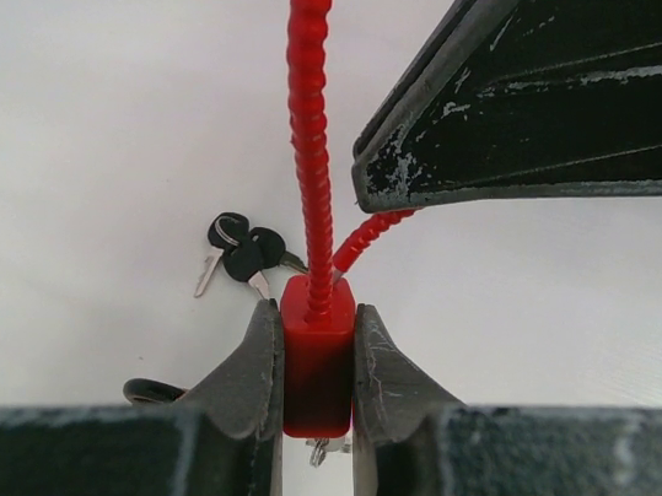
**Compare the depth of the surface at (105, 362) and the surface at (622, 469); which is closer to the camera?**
the surface at (622, 469)

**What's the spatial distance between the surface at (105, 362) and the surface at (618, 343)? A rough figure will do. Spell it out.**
ten inches

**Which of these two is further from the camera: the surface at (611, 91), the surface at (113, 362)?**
the surface at (113, 362)

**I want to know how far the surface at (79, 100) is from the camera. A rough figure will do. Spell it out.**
fifteen inches

